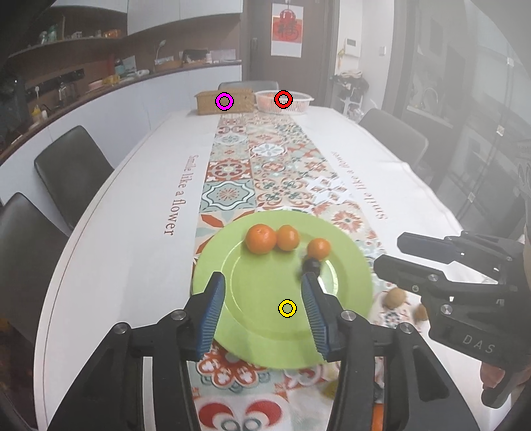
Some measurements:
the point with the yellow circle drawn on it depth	8.6 inches
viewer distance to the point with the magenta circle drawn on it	29.7 inches
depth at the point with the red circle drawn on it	29.1 inches
